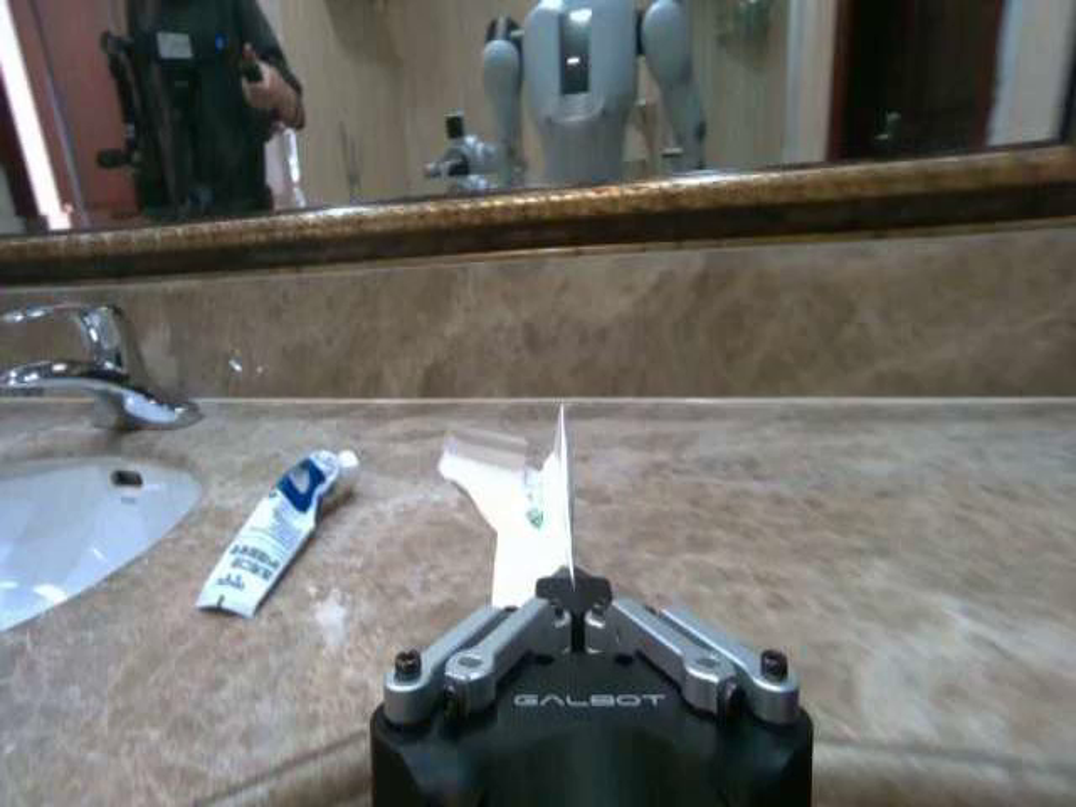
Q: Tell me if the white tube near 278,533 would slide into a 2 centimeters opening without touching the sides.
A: No.
